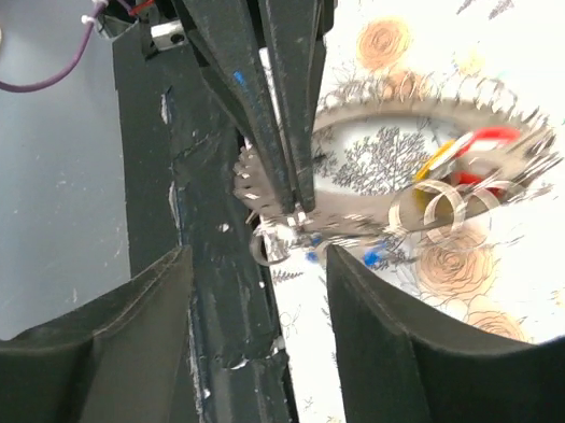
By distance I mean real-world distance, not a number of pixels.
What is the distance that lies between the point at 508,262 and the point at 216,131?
219mm

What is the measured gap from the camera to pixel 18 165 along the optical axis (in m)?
0.470

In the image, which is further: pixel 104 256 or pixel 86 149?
pixel 86 149

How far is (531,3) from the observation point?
236mm

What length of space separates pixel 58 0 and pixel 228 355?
502 mm

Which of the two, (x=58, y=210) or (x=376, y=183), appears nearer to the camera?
(x=376, y=183)

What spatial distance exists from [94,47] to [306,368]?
40.0 cm

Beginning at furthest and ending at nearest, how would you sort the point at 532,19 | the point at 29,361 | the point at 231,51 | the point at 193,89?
the point at 193,89 > the point at 532,19 > the point at 231,51 > the point at 29,361

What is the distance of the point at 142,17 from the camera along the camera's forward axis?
16.02 inches

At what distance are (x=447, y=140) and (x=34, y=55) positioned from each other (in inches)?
20.27

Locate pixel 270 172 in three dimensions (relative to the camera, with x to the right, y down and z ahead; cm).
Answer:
(-0.4, -1.3, 14.3)

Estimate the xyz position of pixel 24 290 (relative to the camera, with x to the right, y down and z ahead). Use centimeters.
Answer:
(-25.8, 7.9, 40.9)

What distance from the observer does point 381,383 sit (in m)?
0.083

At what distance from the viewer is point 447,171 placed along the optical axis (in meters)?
0.162

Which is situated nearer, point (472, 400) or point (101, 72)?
point (472, 400)

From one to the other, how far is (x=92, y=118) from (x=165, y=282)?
368 mm

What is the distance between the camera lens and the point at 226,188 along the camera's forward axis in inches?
12.31

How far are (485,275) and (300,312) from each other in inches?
4.14

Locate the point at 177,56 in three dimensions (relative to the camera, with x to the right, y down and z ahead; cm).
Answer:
(-9.6, -14.0, 37.4)

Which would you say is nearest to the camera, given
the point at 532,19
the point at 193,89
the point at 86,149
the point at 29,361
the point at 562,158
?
the point at 29,361

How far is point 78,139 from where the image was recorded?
0.421 m

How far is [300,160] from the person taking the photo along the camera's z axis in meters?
0.139

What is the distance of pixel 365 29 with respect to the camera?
0.284 metres
